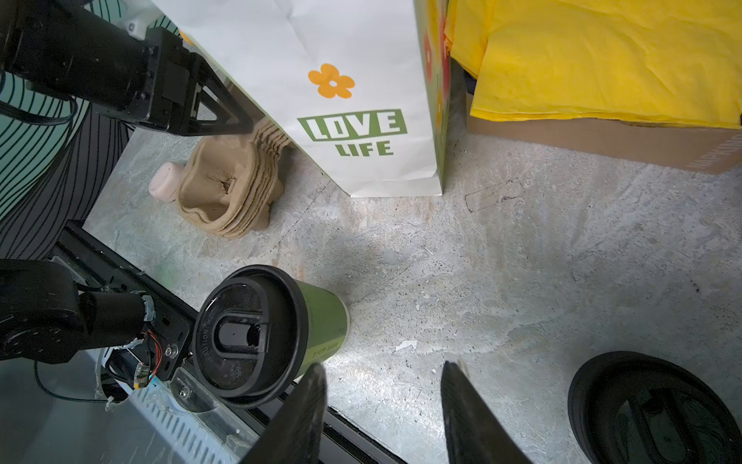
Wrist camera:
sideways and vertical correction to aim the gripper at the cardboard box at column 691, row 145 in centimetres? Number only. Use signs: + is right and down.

(+23.9, -5.1)

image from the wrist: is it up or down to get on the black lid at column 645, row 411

down

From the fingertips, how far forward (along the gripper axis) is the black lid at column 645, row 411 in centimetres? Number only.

3.8

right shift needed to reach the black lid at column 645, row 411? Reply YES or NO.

YES.

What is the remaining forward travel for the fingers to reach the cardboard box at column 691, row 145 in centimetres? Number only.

14.0

